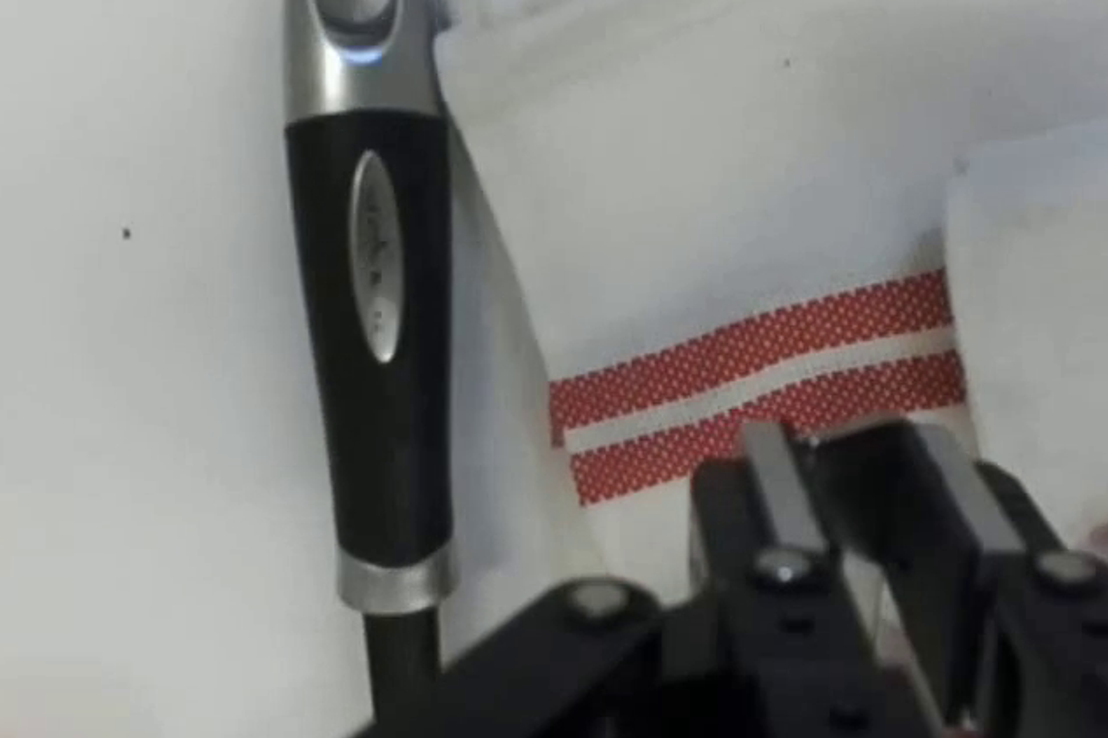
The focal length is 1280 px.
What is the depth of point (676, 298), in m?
0.22
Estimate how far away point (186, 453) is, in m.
0.27
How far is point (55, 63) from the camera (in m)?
0.24
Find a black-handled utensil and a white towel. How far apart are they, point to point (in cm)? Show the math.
Black-handled utensil: at (382, 317), depth ≈ 23.2 cm
White towel: at (888, 105), depth ≈ 21.1 cm
Offset in the image plane ≈ 9.3 cm
Depth offset = 23.2 - 21.1 = 2.1 cm
Total distance = sqrt(offset in the image plane^2 + depth offset^2) = sqrt(9.3^2 + 2.1^2) = 9.5 cm
